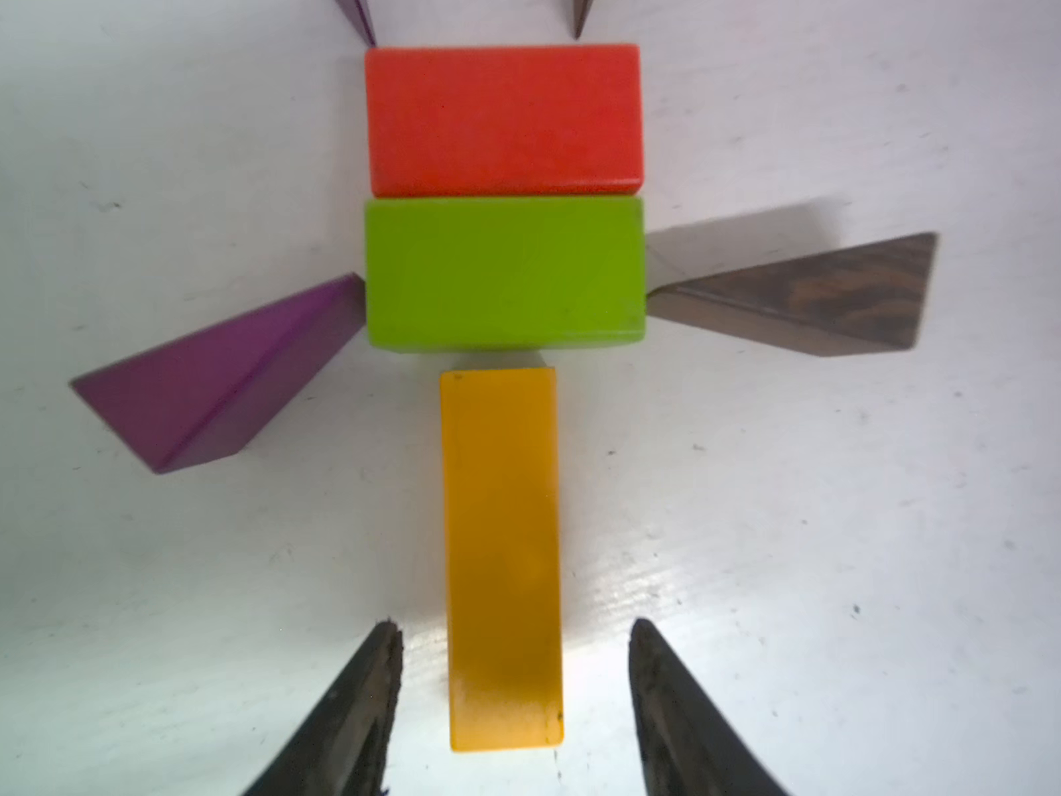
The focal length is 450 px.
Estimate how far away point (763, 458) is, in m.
0.128
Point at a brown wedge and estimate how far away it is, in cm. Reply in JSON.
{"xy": [817, 300], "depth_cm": 10.1}
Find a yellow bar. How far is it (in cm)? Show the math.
Position in the image: (502, 525)
Endpoints: (445, 561), (559, 558)
Size in pixels = sqrt((559 - 445)^2 + (561 - 558)^2) = 114 px
True size ≈ 2.7 cm
Depth = focal length * true size / size in pixels = 450 * 2.7 / 114 = 10.7 cm
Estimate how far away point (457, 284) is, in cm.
9.6
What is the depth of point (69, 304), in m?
0.121
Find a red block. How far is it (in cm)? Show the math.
Position in the image: (504, 120)
Endpoints: (368, 122), (642, 118)
Size in pixels = sqrt((642 - 368)^2 + (122 - 118)^2) = 274 px
True size ≈ 6.0 cm
Depth = focal length * true size / size in pixels = 450 * 6.0 / 274 = 9.9 cm
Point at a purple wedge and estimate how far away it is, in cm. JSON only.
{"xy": [225, 383], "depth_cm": 9.5}
